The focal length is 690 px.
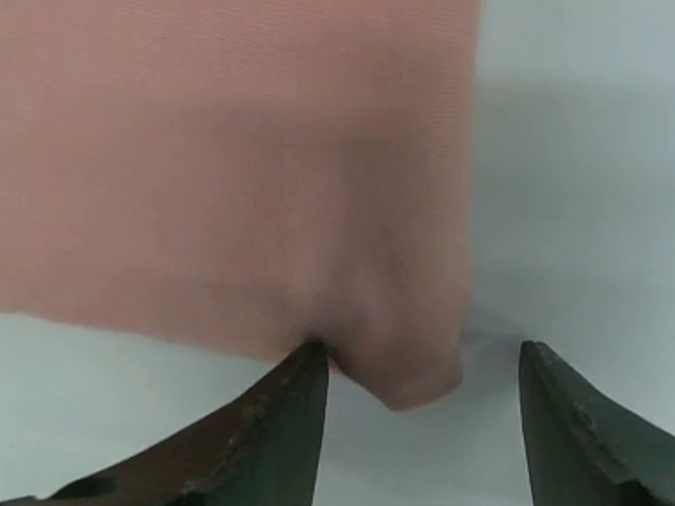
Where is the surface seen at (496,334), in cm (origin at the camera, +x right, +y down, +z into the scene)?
(3.4, 1.8, 14.4)

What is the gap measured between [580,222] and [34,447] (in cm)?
17.0

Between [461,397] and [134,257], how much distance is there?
0.082 meters

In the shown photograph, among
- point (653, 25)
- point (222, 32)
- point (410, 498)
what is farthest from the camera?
point (410, 498)

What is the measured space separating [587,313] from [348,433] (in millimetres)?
67

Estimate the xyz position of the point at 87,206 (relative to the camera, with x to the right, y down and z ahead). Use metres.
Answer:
(-0.056, -0.010, 0.161)

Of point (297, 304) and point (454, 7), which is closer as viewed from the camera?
point (454, 7)

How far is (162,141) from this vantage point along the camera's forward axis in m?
0.151

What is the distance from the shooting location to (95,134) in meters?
0.155

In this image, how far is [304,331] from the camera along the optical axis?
155 millimetres

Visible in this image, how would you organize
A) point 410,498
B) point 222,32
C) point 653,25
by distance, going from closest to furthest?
point 653,25
point 222,32
point 410,498

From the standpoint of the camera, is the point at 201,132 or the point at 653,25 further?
the point at 201,132

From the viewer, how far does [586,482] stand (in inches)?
3.35

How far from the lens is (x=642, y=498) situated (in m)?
0.066

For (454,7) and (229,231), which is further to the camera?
(229,231)

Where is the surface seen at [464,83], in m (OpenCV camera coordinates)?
(0.024, -0.032, 0.127)

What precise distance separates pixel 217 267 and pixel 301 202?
2.6cm

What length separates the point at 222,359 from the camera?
0.169 m

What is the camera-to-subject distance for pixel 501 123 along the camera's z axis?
126 millimetres

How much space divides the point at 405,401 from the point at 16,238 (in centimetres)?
9.9

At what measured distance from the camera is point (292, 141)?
142 millimetres

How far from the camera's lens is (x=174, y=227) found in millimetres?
157

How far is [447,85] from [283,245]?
4.9 centimetres
